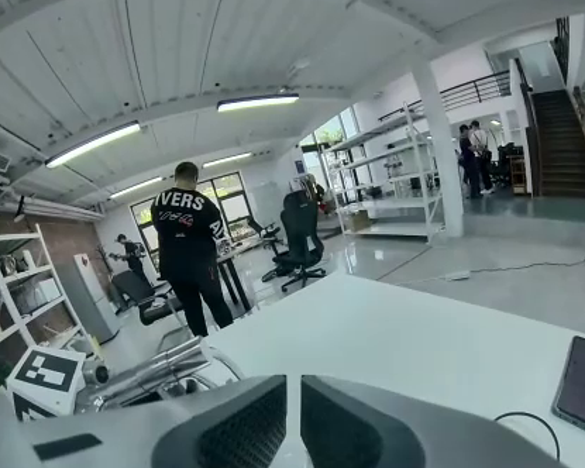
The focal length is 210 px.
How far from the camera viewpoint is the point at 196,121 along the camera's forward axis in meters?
3.301

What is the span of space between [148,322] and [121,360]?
1068mm

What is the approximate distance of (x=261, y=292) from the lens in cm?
296.7

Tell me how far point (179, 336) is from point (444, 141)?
14.822 feet

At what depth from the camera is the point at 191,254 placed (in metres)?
1.528

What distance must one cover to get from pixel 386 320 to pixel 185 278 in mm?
1523

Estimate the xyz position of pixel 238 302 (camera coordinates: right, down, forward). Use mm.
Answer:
(-757, 945, 2825)

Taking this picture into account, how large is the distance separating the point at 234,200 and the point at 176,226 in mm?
3950

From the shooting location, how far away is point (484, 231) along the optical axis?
2.606 m

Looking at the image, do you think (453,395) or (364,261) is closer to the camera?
(453,395)

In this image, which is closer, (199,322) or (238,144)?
(199,322)

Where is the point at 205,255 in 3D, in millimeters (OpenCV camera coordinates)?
(-677, 157, 1578)

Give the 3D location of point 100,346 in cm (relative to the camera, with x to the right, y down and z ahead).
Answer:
(-344.6, 183.6, 267.7)

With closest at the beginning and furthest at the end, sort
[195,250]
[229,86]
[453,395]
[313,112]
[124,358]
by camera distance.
[453,395], [195,250], [124,358], [229,86], [313,112]

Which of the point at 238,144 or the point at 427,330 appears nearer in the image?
the point at 427,330

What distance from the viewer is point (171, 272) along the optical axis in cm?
151.9

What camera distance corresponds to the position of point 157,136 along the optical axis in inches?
124.57

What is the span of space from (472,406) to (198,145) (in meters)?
5.042

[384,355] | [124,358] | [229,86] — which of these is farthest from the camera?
[229,86]

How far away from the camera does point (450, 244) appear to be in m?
2.673

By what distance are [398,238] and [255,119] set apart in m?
3.467

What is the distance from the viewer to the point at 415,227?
3305 mm

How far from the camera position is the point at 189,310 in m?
1.643
